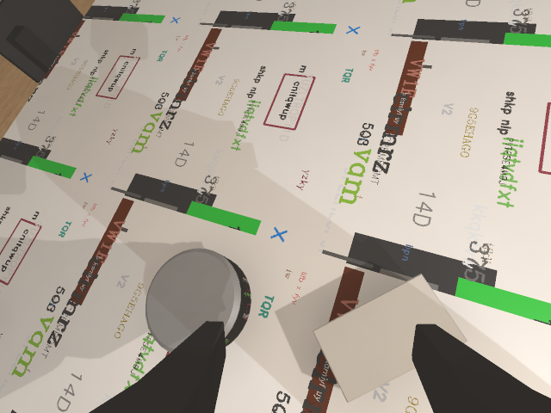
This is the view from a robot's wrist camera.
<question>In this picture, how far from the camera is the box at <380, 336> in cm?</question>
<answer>21.0 centimeters</answer>
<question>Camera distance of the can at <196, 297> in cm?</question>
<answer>25.8 centimeters</answer>
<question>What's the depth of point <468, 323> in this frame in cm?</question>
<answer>23.7 centimeters</answer>
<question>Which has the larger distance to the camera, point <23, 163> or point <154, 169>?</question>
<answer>point <23, 163></answer>
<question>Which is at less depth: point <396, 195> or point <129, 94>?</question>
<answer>point <396, 195></answer>
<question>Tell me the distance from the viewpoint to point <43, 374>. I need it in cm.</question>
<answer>30.3 centimeters</answer>
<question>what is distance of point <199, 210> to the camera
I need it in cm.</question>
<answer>32.8 centimeters</answer>
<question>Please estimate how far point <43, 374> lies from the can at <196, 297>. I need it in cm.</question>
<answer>18.4 centimeters</answer>
